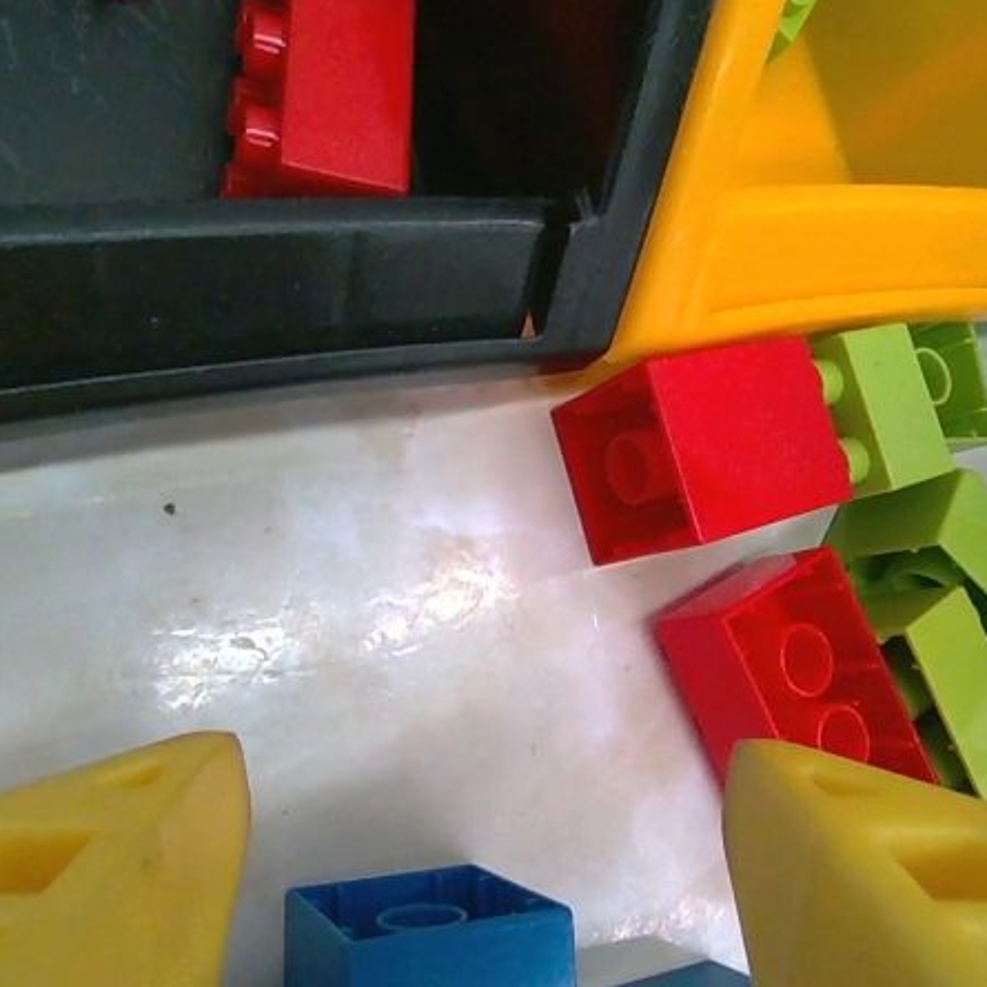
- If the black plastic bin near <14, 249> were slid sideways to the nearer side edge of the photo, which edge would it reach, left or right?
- Left.
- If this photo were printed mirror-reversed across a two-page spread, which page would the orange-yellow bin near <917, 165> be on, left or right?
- Left.
